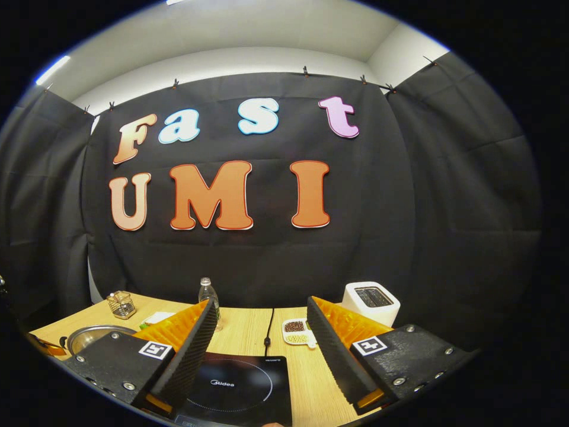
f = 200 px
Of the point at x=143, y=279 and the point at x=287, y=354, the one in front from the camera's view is the point at x=287, y=354.
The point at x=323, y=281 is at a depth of 727 mm.
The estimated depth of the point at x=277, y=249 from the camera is 721 mm.
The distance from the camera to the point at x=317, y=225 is 733 mm.
